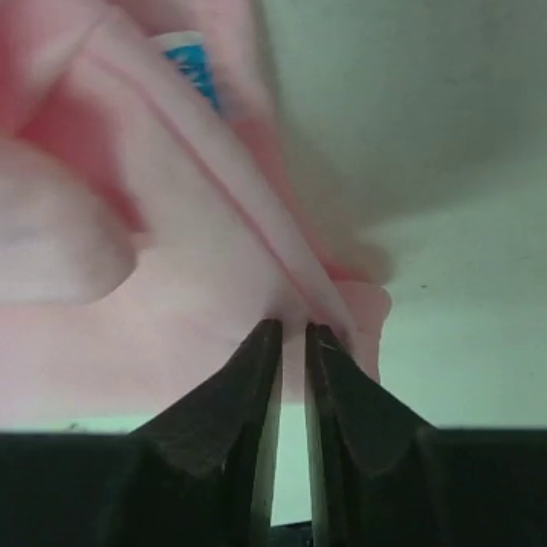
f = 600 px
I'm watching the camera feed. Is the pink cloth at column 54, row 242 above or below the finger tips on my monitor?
Above.
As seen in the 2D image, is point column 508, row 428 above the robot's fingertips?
No.
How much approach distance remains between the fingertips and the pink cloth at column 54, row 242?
0.6 cm.
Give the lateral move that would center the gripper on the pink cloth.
5.4 cm left.
